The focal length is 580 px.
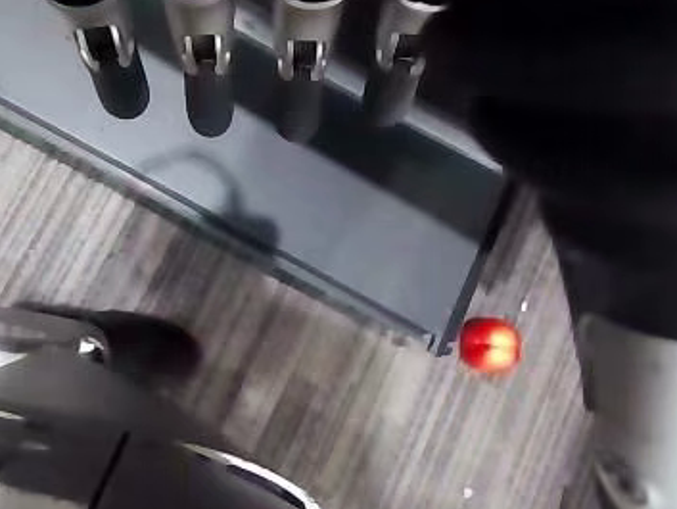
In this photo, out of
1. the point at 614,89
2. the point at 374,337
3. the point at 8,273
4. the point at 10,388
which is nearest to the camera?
the point at 614,89

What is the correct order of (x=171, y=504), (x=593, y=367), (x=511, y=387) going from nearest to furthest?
(x=593, y=367)
(x=171, y=504)
(x=511, y=387)

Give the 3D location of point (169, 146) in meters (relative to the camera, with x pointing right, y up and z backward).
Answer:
(-0.133, 0.085, -0.449)

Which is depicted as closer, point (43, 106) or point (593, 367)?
point (593, 367)

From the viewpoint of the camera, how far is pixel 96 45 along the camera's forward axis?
12.8 centimetres

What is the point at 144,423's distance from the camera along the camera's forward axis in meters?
0.18

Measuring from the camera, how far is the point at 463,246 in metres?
0.53

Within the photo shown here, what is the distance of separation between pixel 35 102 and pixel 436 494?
545 millimetres

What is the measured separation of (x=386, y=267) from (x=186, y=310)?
8.11 inches

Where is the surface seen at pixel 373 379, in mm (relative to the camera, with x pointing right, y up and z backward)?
(36, -134, -629)

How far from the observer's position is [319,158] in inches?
19.36

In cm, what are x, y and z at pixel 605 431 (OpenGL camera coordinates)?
(4.7, -3.1, -10.9)

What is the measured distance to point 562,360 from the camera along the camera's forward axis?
708mm

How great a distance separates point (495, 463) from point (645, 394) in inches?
24.39

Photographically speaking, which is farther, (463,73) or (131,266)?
(131,266)

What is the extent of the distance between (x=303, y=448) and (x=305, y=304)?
0.15m

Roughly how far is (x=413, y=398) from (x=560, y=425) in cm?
18.6

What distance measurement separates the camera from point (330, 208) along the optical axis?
1.616 feet

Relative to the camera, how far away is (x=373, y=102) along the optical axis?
0.17 meters

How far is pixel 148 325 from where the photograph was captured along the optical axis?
554 millimetres

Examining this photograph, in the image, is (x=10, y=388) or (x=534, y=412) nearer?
(x=10, y=388)

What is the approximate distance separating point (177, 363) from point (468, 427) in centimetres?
32.8

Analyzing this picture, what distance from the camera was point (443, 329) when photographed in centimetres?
51.5
